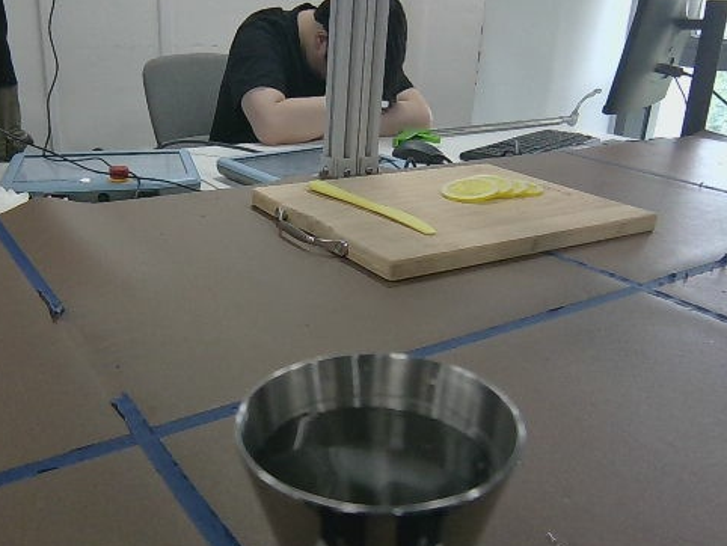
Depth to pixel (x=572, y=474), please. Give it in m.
0.332 m
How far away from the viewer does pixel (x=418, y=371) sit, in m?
0.235 m
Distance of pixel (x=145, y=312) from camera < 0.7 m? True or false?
True
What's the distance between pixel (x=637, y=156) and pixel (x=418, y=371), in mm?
958 mm
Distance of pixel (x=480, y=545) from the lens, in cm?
28.3 cm
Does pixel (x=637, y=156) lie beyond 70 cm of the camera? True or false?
True
